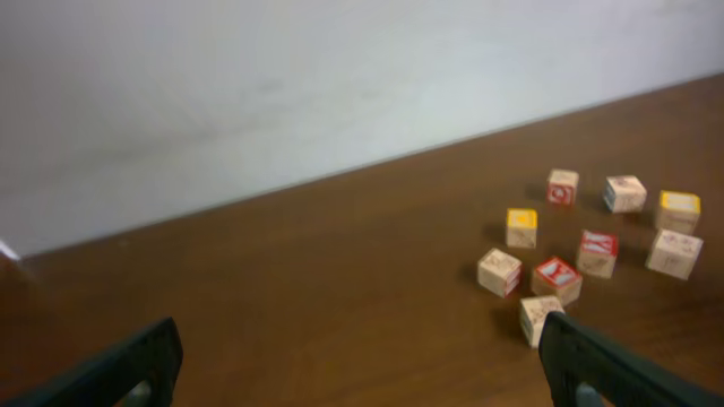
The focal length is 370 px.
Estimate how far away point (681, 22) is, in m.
0.610
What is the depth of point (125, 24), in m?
0.486
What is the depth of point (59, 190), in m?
0.591
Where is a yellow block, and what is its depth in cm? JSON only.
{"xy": [522, 216], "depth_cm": 41.8}
